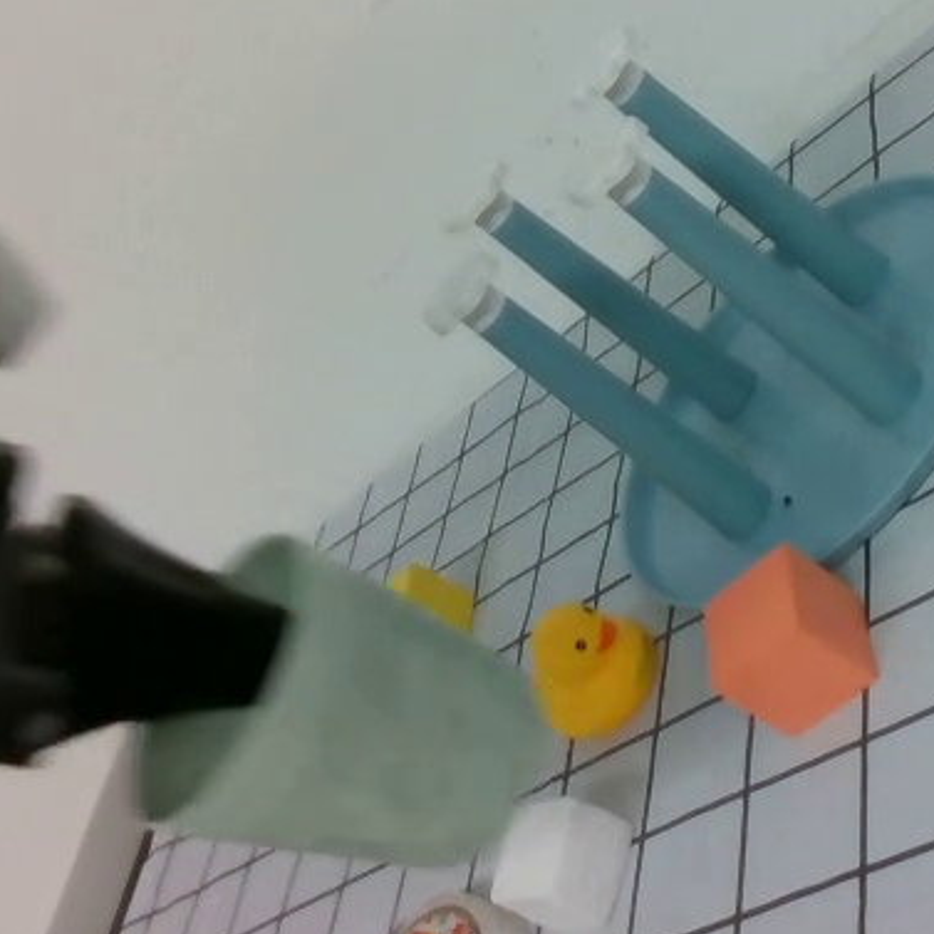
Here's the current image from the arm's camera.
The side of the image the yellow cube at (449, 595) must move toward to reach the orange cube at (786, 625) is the right.
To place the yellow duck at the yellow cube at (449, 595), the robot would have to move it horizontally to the left in the image.
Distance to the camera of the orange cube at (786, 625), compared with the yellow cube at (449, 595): closer.
